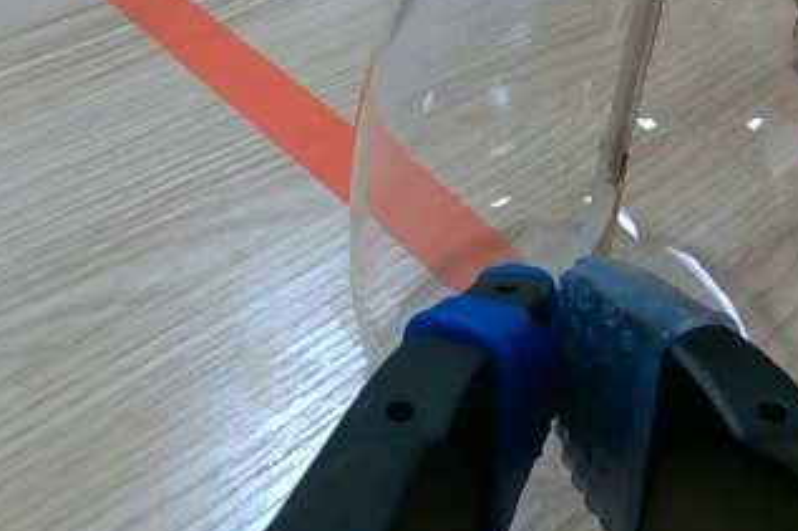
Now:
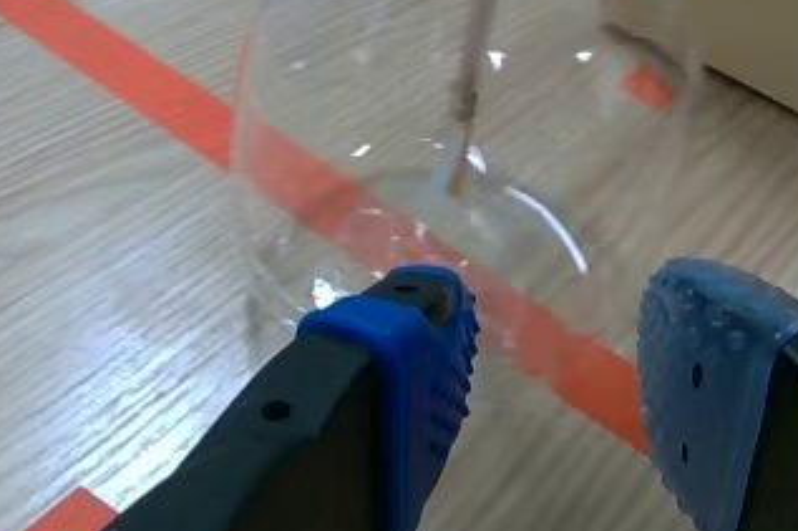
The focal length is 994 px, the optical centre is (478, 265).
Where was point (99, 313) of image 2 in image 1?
[212, 370]
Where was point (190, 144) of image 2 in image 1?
[328, 185]
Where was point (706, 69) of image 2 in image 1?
out of view
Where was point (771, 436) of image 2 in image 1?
on the gripper
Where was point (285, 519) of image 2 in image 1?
on the gripper
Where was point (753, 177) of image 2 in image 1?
out of view
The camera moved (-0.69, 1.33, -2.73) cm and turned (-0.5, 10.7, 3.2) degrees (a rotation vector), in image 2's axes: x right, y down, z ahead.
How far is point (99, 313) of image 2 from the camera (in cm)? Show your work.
Match in image 1: (212, 370)
Lens distortion: small
Without the rotation = (212, 370) rotated by (0.5, -10.7, -3.2) degrees = (7, 390)
Parallax in x = 7 - 99 = -92 px
Pixels from centre = 7 - 478 = -471 px
Depth = (focal length * move right - pixels from centre * move ahead) / parallax = (994 * (-0.69) - (-471) * (-2.73)) / (-92) = (-685.86 - 1285.83) / (-92) = -1971.69 / (-92) = 21.4 cm
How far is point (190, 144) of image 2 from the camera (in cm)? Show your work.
Match in image 1: (328, 185)
Lens distortion: small
Without the rotation = (328, 185) rotated by (0.5, -10.7, -3.2) degrees = (125, 186)
Parallax in x = 125 - 190 = -65 px
Pixels from centre = 125 - 478 = -353 px
Depth = (focal length * move right - pixels from centre * move ahead) / parallax = (994 * (-0.69) - (-353) * (-2.73)) / (-65) = (-685.86 - 963.69) / (-65) = -1649.55 / (-65) = 25.4 cm
